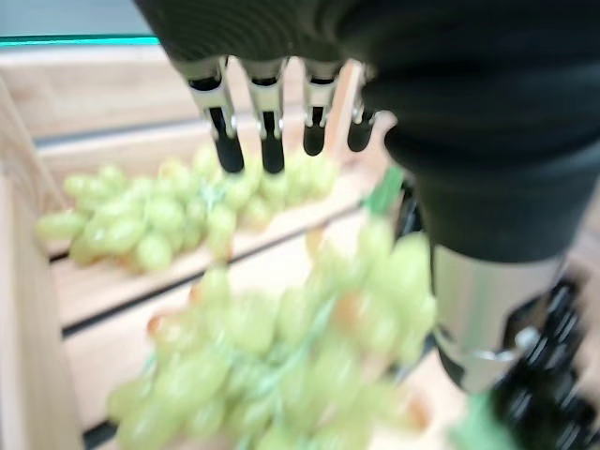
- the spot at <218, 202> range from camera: 28.9 centimeters
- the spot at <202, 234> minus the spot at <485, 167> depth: 22.8 centimeters
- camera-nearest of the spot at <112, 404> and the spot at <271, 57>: The spot at <271, 57>
